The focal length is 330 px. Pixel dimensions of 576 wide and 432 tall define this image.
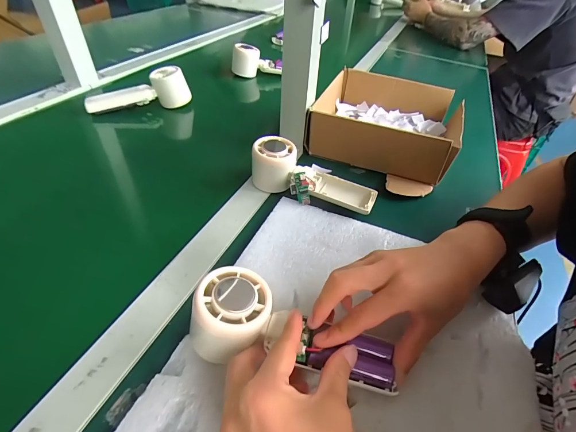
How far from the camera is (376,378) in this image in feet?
0.791

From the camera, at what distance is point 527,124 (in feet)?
3.764

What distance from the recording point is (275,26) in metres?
1.201

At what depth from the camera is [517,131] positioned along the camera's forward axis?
1179mm

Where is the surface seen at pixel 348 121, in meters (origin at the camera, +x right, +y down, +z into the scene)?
(0.083, -0.129, 0.442)

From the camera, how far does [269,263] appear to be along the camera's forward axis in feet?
1.094

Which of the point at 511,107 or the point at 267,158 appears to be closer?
the point at 267,158

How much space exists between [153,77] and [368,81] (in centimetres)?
37.8

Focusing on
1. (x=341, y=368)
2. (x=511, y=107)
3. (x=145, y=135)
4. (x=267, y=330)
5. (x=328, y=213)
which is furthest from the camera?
(x=511, y=107)

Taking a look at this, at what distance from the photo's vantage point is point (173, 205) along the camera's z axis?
2.665 feet

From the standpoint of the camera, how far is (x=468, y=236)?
28.3cm

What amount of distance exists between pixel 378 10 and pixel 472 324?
177.5 centimetres

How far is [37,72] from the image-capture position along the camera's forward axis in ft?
2.344

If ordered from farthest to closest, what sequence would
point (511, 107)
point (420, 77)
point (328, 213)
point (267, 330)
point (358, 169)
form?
point (511, 107)
point (420, 77)
point (358, 169)
point (328, 213)
point (267, 330)

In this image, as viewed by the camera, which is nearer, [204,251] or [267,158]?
[204,251]

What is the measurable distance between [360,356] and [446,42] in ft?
3.894

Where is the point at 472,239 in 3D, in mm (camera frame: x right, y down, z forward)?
(161, 20, 276)

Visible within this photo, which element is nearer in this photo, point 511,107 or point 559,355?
point 559,355

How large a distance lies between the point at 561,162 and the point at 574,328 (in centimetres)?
21.2

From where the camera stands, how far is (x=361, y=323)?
0.236 meters

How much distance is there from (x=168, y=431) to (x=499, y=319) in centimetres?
29.2

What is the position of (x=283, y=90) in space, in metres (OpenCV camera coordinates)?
(-0.007, -0.216, 0.564)

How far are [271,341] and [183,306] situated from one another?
10.3 centimetres
